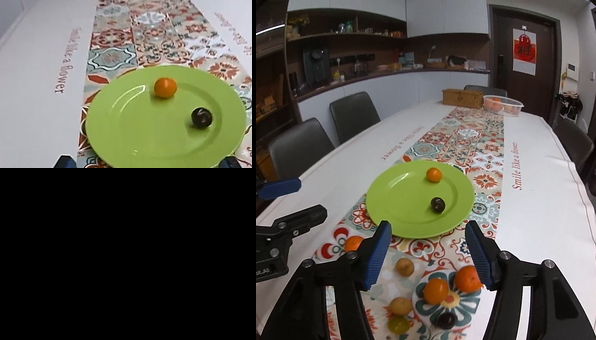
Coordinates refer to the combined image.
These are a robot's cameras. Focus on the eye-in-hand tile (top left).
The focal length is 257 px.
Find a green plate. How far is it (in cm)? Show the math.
Pixel: (134, 140)
Edges: (84, 123), (247, 123)
Apparent span = 247 - 84 = 163 px
Physical span ≈ 21.9 cm
Depth = focal length * physical span / apparent span = 257 * 21.9 / 163 = 34.5 cm
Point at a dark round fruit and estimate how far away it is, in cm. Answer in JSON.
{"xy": [200, 117], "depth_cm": 33.5}
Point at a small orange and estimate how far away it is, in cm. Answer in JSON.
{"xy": [165, 87], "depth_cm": 38.4}
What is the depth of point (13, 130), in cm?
37.0
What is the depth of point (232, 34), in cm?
56.1
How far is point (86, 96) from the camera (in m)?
0.425
